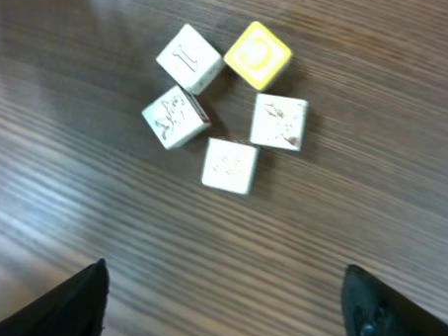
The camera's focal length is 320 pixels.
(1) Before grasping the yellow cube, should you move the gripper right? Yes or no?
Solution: yes
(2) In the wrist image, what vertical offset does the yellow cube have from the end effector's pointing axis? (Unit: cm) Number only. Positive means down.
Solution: -5.1
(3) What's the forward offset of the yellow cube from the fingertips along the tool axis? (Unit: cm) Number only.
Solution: 12.7
